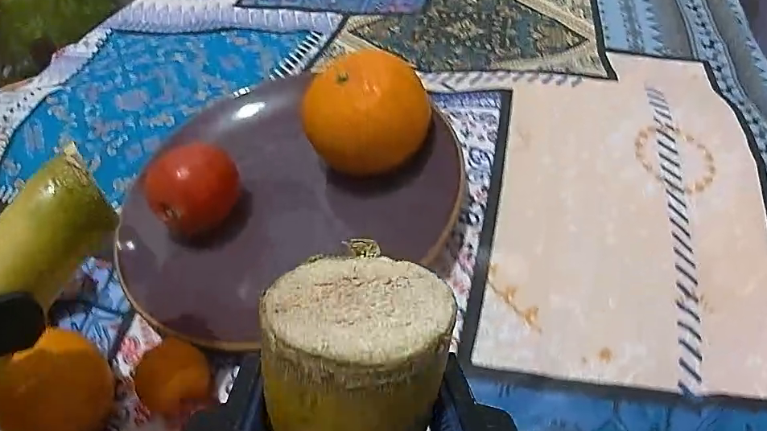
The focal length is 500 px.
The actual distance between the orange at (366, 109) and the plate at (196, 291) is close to 12.4 cm.
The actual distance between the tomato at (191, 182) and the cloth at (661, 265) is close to 23.9 cm.
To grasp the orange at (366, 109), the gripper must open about 6.3 cm.
